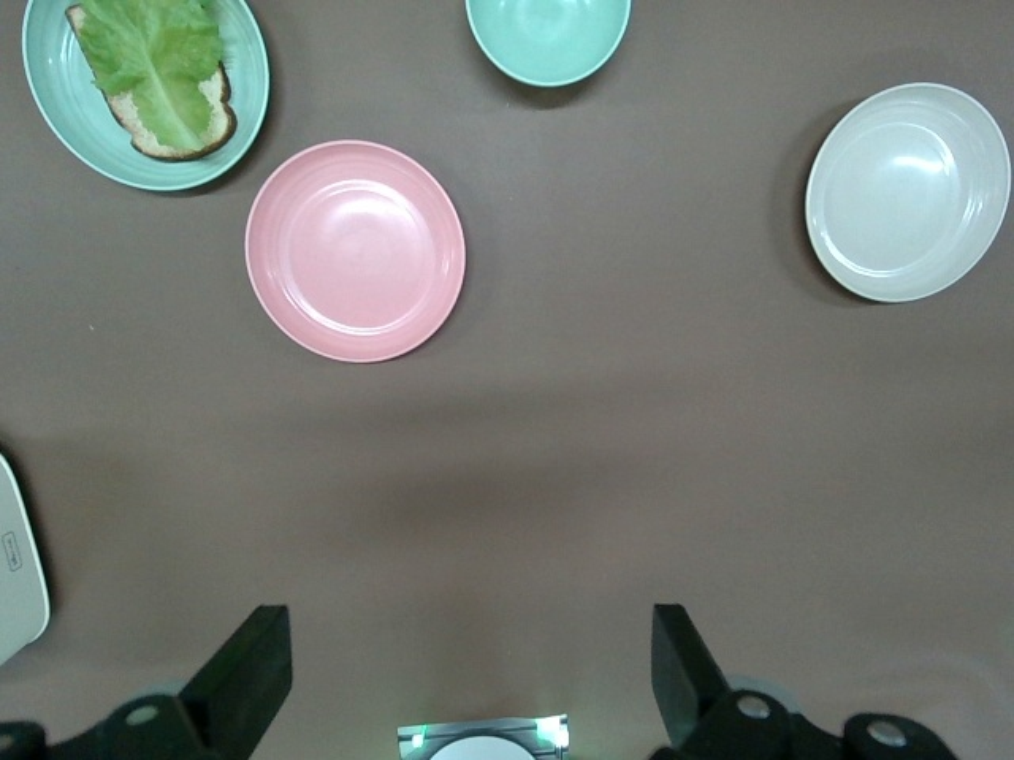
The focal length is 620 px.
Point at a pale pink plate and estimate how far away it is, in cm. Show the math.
Position in the image: (357, 249)
Edge pixels: (244, 252), (466, 252)
Size in pixels = 466 - 244 = 222 px
Real size ≈ 20.1 cm
Depth = focal length × real size / size in pixels = 620 × 20.1 / 222 = 56.1 cm
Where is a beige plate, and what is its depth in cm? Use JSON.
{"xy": [908, 190], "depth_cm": 57.9}
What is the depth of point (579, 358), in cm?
61.1
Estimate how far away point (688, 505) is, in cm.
64.9
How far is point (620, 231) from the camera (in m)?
0.59
